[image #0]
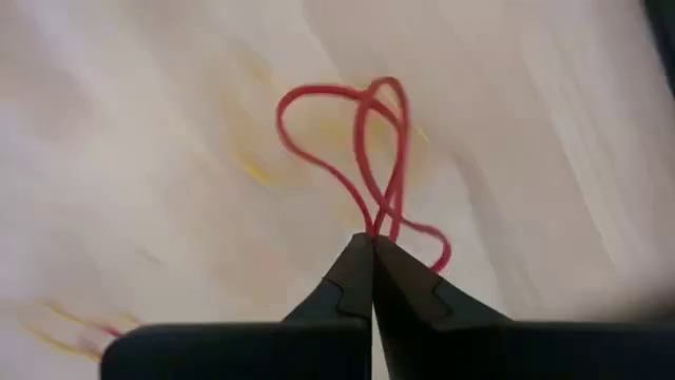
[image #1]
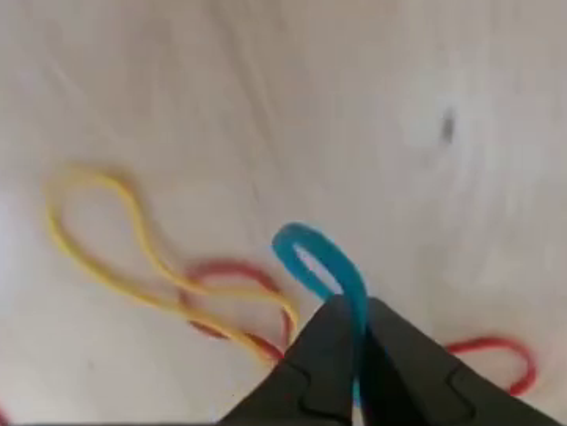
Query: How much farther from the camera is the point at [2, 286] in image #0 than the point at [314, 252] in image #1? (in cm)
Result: 9.4 cm
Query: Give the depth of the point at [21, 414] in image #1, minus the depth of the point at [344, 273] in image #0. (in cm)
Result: 13.1 cm
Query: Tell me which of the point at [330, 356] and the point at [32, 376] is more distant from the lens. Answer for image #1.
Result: the point at [32, 376]
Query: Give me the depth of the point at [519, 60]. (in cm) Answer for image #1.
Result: 11.5 cm
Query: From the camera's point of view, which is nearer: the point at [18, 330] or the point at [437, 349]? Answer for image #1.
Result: the point at [437, 349]
